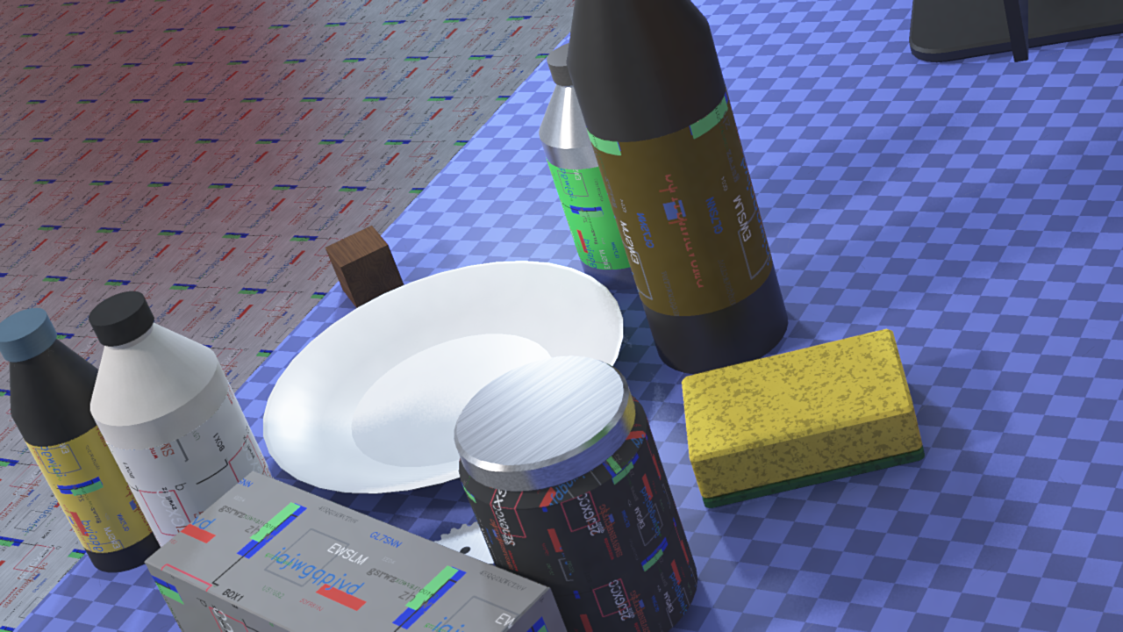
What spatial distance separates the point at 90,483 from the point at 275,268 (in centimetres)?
214.6

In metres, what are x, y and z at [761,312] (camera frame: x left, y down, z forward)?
(-0.109, -0.002, 1.037)

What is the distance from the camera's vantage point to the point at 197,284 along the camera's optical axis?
3176 millimetres

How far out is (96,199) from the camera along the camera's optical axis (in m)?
3.575

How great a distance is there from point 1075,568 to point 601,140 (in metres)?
0.321

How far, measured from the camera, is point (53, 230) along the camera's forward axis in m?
3.518

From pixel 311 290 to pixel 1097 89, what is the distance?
2.009 m

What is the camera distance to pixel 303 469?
104.5 cm

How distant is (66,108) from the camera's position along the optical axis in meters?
4.000

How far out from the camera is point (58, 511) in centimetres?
272.6

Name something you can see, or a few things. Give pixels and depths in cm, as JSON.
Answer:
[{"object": "plate", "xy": [425, 369], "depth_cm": 112.7}]

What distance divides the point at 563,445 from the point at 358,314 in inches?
14.39

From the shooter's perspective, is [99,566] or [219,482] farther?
[99,566]

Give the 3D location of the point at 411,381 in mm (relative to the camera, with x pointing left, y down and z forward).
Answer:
(88, 38, 1121)

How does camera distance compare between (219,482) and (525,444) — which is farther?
(219,482)

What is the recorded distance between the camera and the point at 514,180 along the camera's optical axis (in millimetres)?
1301

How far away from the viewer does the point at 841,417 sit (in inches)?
36.54

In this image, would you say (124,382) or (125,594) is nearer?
(124,382)
